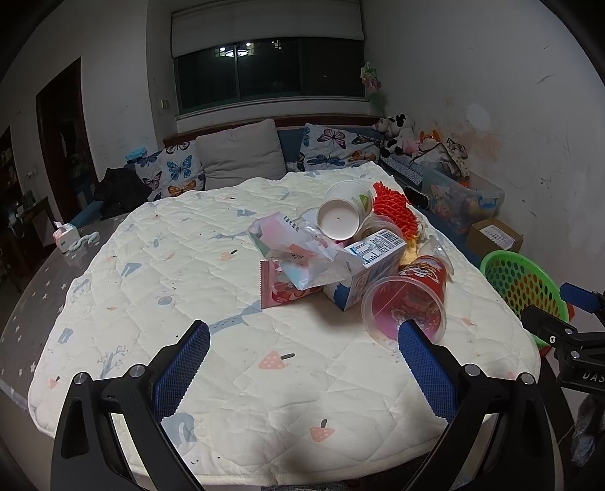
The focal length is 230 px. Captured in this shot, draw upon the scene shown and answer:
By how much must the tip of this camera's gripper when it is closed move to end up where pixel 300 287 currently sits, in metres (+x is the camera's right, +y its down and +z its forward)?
(-0.001, -0.008, 0.072)

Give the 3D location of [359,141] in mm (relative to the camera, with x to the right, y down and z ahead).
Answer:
(423, -861, 1536)

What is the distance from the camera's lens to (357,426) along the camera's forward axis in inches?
6.48

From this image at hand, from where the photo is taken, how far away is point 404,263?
1.090ft

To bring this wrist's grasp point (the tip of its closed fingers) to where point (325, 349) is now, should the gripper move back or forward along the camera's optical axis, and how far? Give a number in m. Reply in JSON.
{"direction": "forward", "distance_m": 0.106}

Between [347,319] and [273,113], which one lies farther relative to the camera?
[273,113]

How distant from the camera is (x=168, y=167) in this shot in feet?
4.644

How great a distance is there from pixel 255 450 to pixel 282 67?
9.072 feet

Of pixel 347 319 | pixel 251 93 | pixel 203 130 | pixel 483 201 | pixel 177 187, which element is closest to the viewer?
pixel 347 319

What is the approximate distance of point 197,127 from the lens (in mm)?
1967

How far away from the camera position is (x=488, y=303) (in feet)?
0.845

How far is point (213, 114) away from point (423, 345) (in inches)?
100.68

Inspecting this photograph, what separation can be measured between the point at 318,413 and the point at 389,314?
14.1 centimetres

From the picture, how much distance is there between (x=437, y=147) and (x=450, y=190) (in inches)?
17.28

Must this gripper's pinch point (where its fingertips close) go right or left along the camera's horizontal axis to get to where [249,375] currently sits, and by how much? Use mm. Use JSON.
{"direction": "left", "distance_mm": 53}

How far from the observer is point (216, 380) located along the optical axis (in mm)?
208

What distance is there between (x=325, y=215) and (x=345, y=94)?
2.531 m

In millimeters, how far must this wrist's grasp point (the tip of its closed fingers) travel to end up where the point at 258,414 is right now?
129

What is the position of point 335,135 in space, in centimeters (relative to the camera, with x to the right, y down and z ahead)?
(24.8, -88.7, 151.3)

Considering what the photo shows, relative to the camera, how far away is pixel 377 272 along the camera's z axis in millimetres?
266

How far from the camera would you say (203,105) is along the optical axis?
193.8 centimetres

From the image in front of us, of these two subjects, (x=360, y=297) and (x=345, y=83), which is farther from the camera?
(x=345, y=83)

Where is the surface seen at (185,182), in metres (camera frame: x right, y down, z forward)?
(-0.838, -0.543, 1.475)

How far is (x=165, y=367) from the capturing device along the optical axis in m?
0.068

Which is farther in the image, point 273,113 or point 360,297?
point 273,113

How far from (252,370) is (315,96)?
254.8cm

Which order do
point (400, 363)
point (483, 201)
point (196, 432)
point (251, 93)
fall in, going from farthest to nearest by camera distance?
point (251, 93) → point (483, 201) → point (400, 363) → point (196, 432)
